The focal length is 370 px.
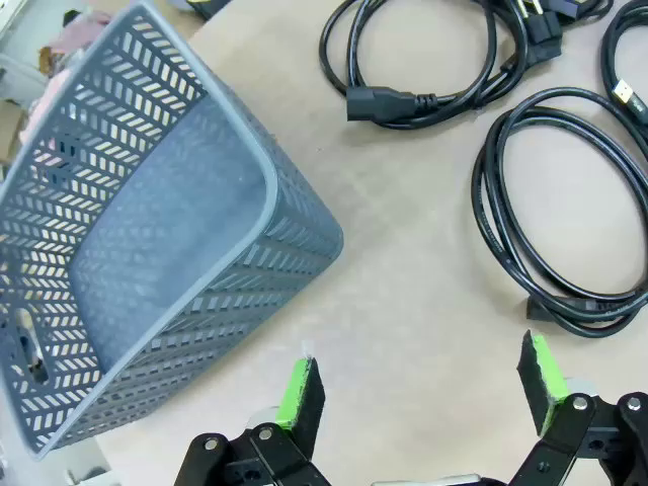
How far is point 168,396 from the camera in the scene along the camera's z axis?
272 mm

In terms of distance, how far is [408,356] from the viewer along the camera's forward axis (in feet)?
0.763

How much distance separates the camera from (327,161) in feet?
0.883

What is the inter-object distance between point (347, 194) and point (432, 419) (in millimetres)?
168

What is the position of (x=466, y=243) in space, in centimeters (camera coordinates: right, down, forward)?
(9.3, -0.4, 22.9)

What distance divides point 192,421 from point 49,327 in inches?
7.02

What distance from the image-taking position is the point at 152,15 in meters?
0.186

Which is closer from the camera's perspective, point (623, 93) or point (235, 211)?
point (623, 93)

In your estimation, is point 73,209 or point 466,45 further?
point 73,209

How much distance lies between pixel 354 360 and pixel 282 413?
143 mm

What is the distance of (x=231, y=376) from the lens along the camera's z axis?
0.274 m

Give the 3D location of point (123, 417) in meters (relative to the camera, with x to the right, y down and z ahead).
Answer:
(-0.160, 0.134, 0.239)

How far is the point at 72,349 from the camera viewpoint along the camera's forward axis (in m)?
0.302

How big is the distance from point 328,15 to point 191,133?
6.52 inches

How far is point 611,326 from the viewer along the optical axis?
0.178 meters

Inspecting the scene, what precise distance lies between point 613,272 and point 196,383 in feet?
1.081

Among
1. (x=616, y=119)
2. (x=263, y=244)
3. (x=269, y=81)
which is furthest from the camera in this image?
(x=269, y=81)

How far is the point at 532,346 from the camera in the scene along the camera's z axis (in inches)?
4.67

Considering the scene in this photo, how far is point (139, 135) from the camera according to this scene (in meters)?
0.300

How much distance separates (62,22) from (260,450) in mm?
3495

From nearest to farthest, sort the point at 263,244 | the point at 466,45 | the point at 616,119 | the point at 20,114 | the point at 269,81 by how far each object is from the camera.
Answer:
the point at 263,244
the point at 616,119
the point at 466,45
the point at 269,81
the point at 20,114

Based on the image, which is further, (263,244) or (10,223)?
(10,223)

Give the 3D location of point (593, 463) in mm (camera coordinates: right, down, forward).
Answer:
(190, 151, 175)
